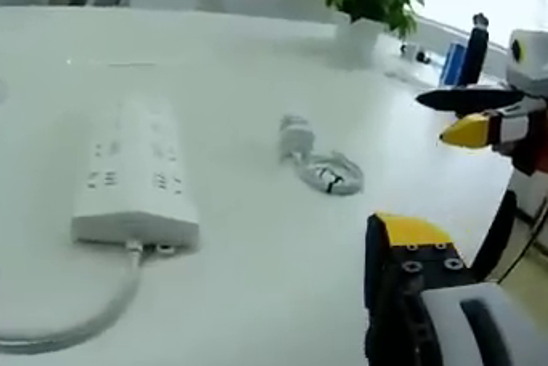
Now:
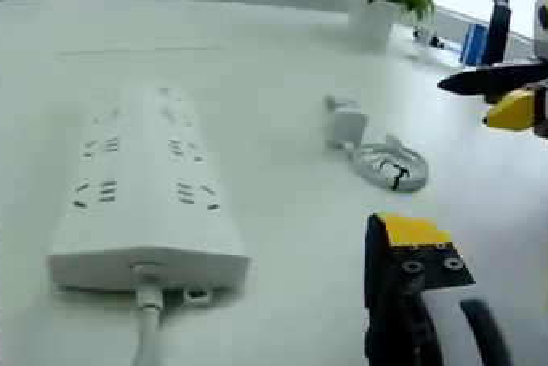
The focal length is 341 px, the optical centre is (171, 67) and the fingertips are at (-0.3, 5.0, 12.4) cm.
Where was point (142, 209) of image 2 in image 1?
[132, 190]
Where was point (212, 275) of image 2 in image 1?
[175, 234]
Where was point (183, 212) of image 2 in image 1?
[159, 193]
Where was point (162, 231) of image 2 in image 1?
[144, 204]
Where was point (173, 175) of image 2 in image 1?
[155, 169]
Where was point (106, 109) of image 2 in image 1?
[108, 117]
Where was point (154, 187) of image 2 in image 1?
[141, 175]
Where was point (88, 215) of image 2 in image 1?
[97, 193]
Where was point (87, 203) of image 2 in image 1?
[96, 185]
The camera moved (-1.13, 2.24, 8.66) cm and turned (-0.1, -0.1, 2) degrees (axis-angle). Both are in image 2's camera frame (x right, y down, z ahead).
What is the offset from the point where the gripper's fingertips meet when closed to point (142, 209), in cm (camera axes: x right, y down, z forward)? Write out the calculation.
Same point in image 1: (132, 190)
Lens distortion: too large to triangulate
Depth by eye: about 14.8 cm
Right of the camera: about -1.3 cm
Down from the camera: about 6.5 cm
Offset = (right, down, depth) - fingertips = (-1.3, 6.5, 14.8) - (-0.3, 5.0, 12.4) = (-1.0, 1.5, 2.4) cm
Between the fingers? no
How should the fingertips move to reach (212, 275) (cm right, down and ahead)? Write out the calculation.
Same point in image 1: (175, 234)
Lens distortion: too large to triangulate
Depth by eye: about 13.3 cm
Right of the camera: about 1.9 cm
Down from the camera: about 9.4 cm
Offset = (right, down, depth) - fingertips = (1.9, 9.4, 13.3) - (-0.3, 5.0, 12.4) = (2.2, 4.4, 0.9) cm
Between the fingers? no
